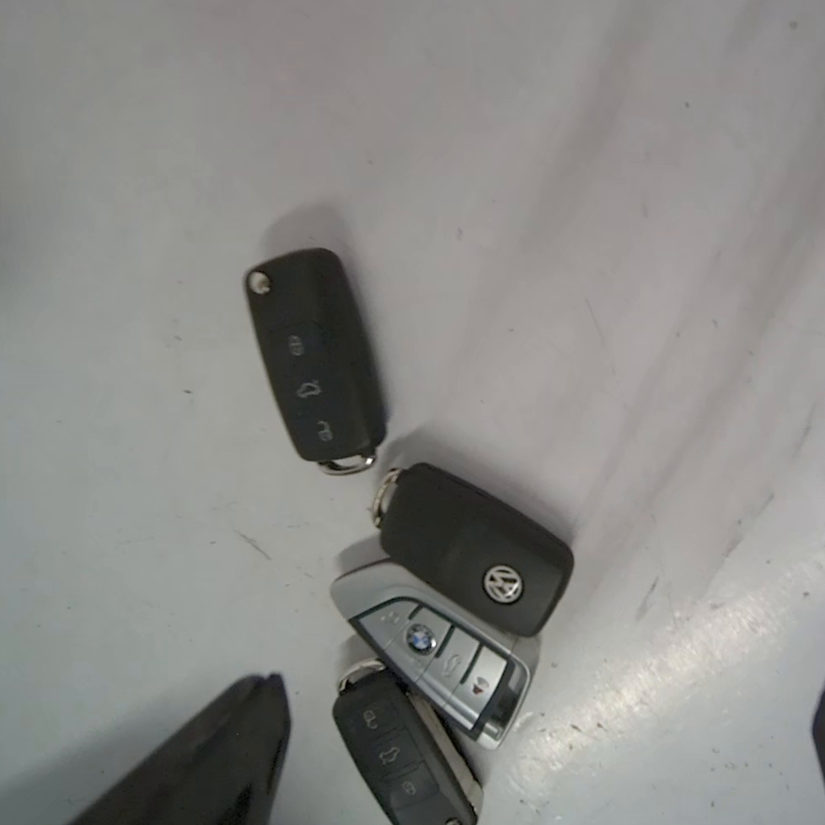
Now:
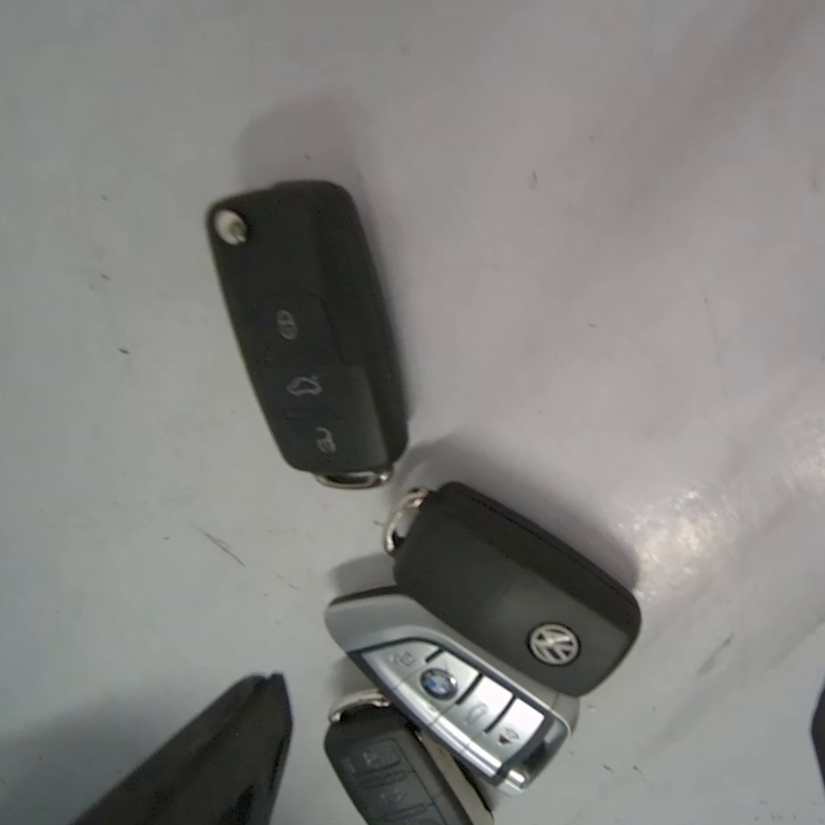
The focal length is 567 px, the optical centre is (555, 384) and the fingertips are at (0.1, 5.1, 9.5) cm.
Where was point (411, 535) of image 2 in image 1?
[390, 507]
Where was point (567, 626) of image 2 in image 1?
[511, 566]
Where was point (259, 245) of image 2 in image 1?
[277, 290]
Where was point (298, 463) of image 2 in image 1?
[306, 454]
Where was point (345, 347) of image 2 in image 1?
[336, 357]
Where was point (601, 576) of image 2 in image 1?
[542, 531]
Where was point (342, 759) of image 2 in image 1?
[347, 722]
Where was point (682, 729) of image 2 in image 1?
[631, 678]
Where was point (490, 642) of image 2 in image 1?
[454, 590]
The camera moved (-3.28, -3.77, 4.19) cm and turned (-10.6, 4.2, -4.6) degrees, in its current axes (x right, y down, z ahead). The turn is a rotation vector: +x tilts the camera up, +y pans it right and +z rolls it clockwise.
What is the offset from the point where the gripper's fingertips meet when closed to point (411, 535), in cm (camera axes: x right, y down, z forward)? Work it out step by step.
Same point in image 1: (390, 507)
Lens distortion: small
With the camera's turn undone = (390, 507) rotated by (10.6, -4.2, 4.6) degrees = (342, 387)
Parallax in y = 387 − 535 = -148 px
Pixels from centre = 387 − 384 = 3 px
Depth = (focal length × move down − pixels from centre × move ahead) / parallax = (567 × (-3.77) − 3 × 4.19) / (-148) = (-2137.59 − 12.57) / (-148) = -2150.16 / (-148) = 14.5 cm
Right of the camera ≈ -3.7 cm
Down from the camera ≈ 3.6 cm
From the fingertips = (right, down, depth) − fingertips = (-3.7, 3.6, 14.5) − (0.1, 5.1, 9.5) = (-3.8, -1.5, 5.0) cm
Between the fingers? no
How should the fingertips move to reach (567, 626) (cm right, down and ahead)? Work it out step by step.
Same point in image 1: (511, 566)
Lens distortion: small
With the camera's turn undone = (511, 566) rotated by (10.6, -4.2, 4.6) degrees = (461, 451)
Parallax in y = 451 − 626 = -175 px
Pixels from centre = 451 − 384 = 67 px
Depth = (focal length × move down − pixels from centre × move ahead) / parallax = (567 × (-3.77) − 67 × 4.19) / (-175) = (-2137.59 − 280.73) / (-175) = -2418.32 / (-175) = 13.8 cm
Right of the camera ≈ 0.3 cm
Down from the camera ≈ 5.5 cm
From the fingertips = (right, down, depth) − fingertips = (0.3, 5.5, 13.8) − (0.1, 5.1, 9.5) = (0.2, 0.4, 4.3) cm
Between the fingers? no
